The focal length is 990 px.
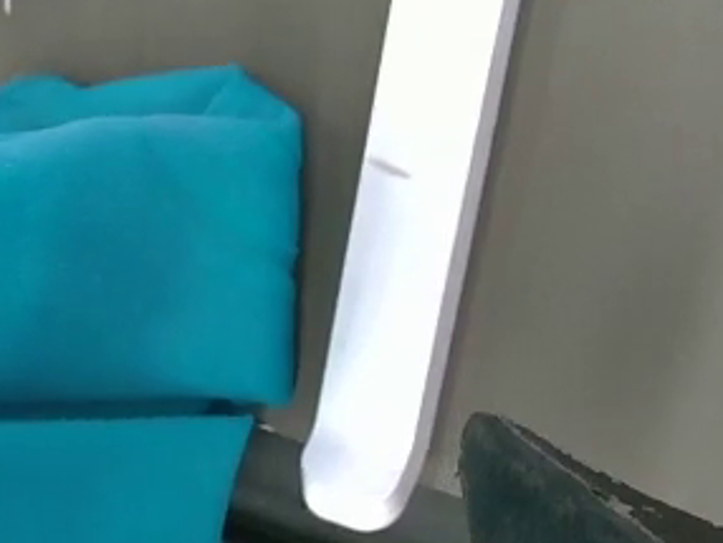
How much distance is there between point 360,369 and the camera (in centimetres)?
28.4

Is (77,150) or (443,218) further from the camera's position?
(443,218)

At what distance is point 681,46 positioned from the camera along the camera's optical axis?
0.27m

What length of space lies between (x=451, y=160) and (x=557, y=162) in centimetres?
2.9

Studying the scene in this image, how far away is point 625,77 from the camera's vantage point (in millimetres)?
271

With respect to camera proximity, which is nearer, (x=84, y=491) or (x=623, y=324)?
(x=84, y=491)

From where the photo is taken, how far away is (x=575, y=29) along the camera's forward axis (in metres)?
0.27

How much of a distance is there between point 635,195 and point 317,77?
96mm

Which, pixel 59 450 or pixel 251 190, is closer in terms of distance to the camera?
pixel 59 450

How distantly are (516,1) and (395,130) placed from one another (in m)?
0.05

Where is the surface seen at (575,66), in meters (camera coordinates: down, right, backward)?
(-0.054, 0.055, -0.275)

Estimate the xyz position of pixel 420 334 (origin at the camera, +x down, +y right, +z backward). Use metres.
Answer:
(0.017, 0.015, -0.278)

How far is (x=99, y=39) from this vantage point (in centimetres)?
32.5

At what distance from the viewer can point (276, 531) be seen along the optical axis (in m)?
0.32

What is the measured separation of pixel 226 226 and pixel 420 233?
5.3 centimetres

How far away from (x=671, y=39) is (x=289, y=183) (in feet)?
0.35

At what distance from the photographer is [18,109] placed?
32.0 centimetres

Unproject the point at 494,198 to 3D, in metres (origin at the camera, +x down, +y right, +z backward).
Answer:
(-0.020, 0.035, -0.284)

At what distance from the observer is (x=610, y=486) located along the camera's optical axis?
0.384 ft

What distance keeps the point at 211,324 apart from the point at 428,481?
0.08 meters

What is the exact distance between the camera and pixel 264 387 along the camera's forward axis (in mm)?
292
